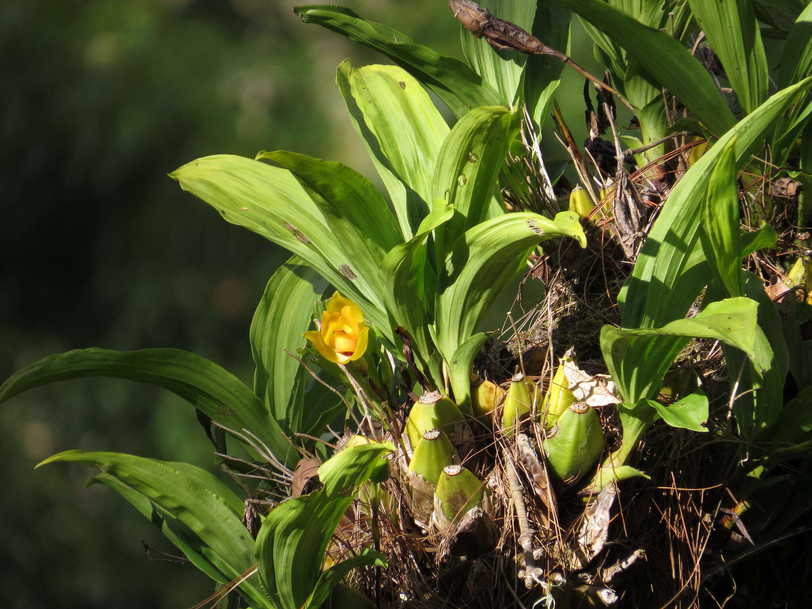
Prompt: How far should the jaws open to grab the yellow orchid flower, in cm? Leave out the unit.
Response: 4.8

Prompt: Report the point-to-point distance between the green leaf located at [278, 219] and the yellow orchid flower located at [340, 331]. (in cm) Leave out the unit.
Response: 10.8

Prompt: Estimate depth: the yellow orchid flower. (in cm) Leave out the unit.
Response: 61.7

